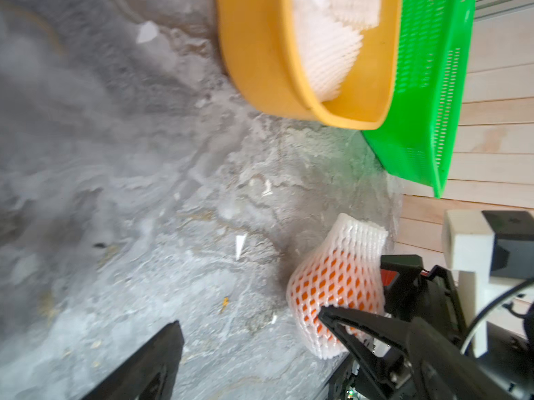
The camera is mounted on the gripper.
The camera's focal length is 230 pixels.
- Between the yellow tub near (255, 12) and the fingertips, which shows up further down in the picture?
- the fingertips
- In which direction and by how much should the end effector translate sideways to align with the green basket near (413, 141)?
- right 141 mm
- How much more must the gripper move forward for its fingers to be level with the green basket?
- 211 mm
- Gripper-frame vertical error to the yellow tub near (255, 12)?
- up 112 mm
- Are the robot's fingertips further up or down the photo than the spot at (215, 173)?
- down
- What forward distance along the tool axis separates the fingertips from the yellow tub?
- 70 mm
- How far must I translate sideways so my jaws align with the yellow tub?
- left 18 mm
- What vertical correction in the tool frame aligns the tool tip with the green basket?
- up 22 mm
